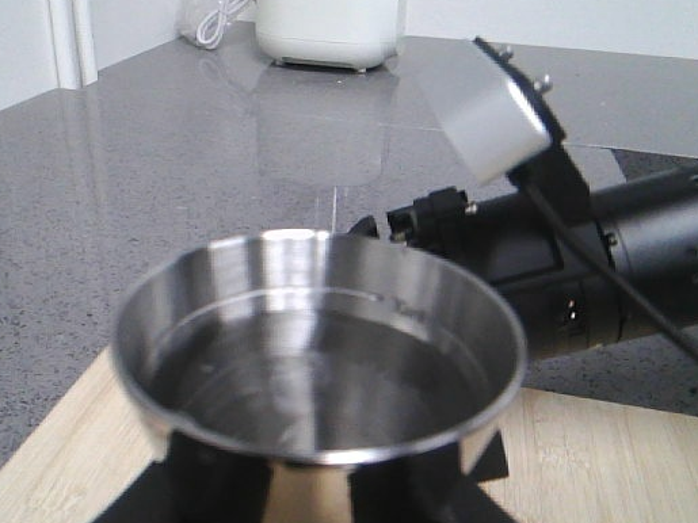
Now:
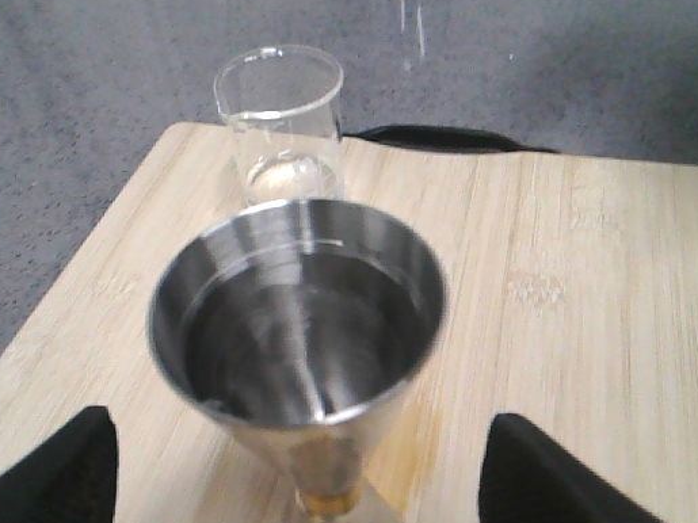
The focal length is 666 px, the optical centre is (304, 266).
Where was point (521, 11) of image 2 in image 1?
hidden
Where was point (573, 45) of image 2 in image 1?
hidden
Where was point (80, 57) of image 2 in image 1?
[34, 247]
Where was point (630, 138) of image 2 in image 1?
[575, 374]
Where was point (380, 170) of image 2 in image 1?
hidden
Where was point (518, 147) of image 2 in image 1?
hidden
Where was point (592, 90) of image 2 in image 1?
hidden
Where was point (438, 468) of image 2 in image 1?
out of view
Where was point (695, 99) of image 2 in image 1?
[627, 342]
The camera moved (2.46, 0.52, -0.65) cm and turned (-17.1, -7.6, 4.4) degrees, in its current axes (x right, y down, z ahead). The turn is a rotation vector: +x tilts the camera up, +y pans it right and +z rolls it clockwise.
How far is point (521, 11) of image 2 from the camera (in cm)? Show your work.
Same point in image 1: hidden, so can't triangulate
Depth ≈ 43.2 cm
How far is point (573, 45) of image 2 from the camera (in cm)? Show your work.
Same point in image 1: hidden, so can't triangulate
Depth ≈ 39.6 cm
